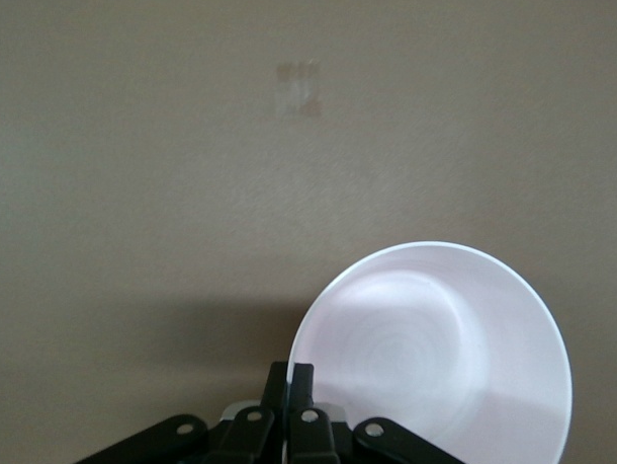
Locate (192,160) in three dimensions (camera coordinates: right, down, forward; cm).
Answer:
(-5.9, -3.6, 20.0)

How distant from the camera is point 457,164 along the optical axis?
19.6 cm

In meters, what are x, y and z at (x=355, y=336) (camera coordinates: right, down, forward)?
(0.023, 0.051, 0.191)

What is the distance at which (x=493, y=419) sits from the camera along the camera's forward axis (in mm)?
173

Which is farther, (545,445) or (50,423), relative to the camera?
(50,423)

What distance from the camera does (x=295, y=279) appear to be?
19.6 cm

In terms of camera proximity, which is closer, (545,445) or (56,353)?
(545,445)

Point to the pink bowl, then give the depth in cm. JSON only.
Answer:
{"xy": [444, 356], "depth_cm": 19.0}

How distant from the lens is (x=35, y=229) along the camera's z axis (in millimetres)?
200

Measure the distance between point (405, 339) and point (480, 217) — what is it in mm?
72

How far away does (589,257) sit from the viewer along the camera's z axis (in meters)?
0.193

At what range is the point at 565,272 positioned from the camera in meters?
0.193

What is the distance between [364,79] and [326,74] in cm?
2.0

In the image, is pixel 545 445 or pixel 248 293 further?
pixel 248 293

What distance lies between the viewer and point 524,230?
0.638 ft

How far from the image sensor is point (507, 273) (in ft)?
0.497

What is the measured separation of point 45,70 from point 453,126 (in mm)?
211

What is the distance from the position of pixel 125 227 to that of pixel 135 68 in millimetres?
81
